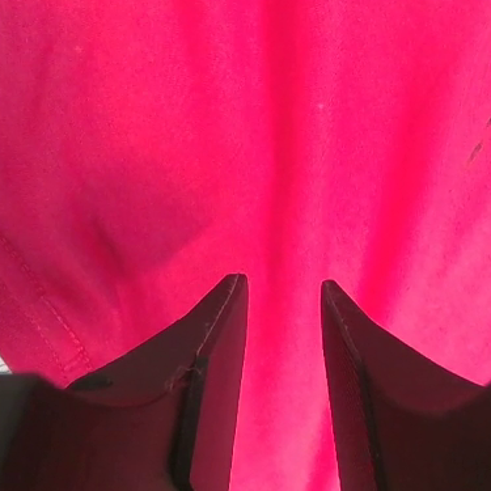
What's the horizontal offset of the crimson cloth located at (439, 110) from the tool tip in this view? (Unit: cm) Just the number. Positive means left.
-5.9
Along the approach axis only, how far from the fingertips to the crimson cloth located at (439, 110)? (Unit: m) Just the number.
0.075
